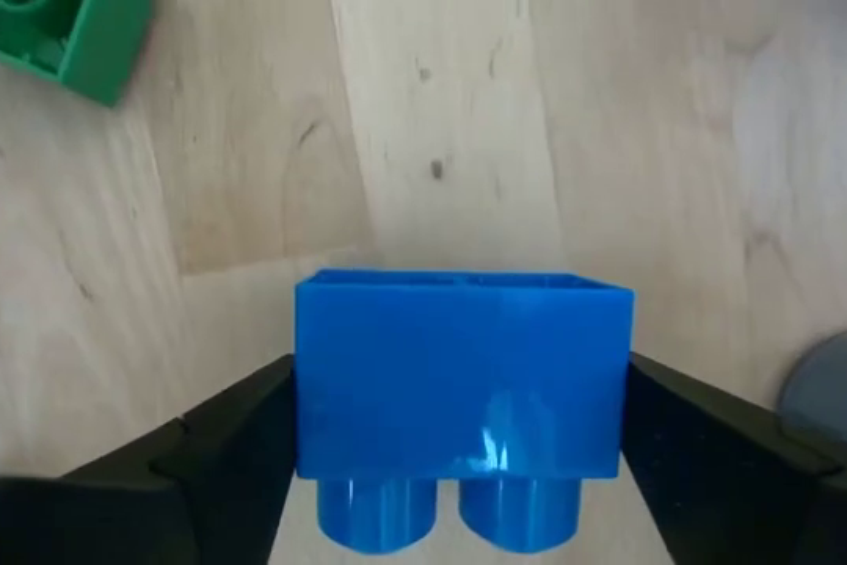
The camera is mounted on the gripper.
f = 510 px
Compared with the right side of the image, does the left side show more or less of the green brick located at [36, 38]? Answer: more
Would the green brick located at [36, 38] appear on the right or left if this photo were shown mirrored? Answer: right
